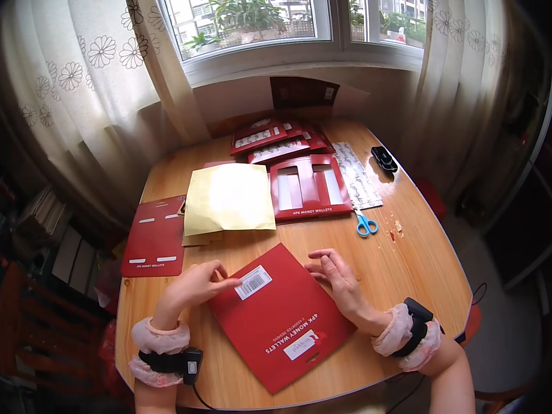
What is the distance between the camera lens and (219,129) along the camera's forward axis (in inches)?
29.29

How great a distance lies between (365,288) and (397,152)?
784 mm

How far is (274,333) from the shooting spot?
331 mm

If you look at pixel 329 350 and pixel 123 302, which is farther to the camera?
pixel 123 302

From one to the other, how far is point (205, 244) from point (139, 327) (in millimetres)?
259

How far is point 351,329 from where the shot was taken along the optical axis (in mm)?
322

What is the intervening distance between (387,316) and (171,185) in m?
0.67

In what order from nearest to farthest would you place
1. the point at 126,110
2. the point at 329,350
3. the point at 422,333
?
the point at 422,333, the point at 329,350, the point at 126,110

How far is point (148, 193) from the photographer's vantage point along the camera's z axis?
0.62 metres

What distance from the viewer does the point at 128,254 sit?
1.559 ft

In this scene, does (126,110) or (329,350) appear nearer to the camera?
(329,350)

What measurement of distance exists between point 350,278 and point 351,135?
56.1 cm

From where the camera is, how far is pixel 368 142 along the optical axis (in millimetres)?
672

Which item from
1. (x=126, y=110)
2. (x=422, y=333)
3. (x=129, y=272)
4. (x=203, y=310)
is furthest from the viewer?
(x=126, y=110)

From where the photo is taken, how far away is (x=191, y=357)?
25.8 centimetres

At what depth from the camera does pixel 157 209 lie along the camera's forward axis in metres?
0.57

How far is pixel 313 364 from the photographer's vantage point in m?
0.29

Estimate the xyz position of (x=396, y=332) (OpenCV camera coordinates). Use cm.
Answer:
(18.9, 19.2, 24.5)

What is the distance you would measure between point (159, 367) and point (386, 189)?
2.108ft

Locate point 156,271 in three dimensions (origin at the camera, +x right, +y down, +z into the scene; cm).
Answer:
(-28.9, 15.8, 43.9)

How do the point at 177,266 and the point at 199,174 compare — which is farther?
the point at 199,174

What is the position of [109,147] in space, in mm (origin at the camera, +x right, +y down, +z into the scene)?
(-681, -246, 649)

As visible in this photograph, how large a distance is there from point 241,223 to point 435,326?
1.490 ft
